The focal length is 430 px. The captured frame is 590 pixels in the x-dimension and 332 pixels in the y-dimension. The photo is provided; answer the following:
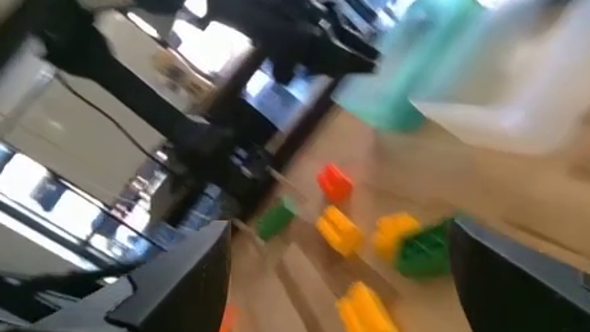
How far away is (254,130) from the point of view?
1.186 metres

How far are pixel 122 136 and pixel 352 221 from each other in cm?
295.1

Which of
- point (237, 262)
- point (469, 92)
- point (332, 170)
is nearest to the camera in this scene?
point (469, 92)

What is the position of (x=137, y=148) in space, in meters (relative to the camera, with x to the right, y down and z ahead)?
(-1.141, -0.131, 3.147)

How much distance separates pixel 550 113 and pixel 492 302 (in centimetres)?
26.5

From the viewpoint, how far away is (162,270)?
0.254 feet

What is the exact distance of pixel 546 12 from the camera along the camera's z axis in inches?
16.53

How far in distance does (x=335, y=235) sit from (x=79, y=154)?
306.6cm

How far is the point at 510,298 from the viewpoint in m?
0.079

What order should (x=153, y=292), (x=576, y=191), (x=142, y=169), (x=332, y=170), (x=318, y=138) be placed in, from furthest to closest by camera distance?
1. (x=142, y=169)
2. (x=318, y=138)
3. (x=332, y=170)
4. (x=576, y=191)
5. (x=153, y=292)

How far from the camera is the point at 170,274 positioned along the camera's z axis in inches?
2.97

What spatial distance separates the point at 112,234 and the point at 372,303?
129.49 inches

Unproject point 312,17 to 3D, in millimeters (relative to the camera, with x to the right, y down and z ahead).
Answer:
(20, -160, 463)

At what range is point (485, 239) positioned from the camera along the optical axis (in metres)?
0.091

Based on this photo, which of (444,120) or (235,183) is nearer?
(444,120)

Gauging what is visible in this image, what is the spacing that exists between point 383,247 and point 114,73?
19.72 inches

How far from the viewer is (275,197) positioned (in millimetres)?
731

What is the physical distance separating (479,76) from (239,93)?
30.91 inches

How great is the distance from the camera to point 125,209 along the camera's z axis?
127.34 inches

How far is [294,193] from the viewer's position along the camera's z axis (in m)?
0.669

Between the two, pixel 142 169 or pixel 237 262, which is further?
pixel 142 169

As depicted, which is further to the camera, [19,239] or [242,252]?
[19,239]

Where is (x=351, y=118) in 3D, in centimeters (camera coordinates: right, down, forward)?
(9.0, -7.5, 68.1)
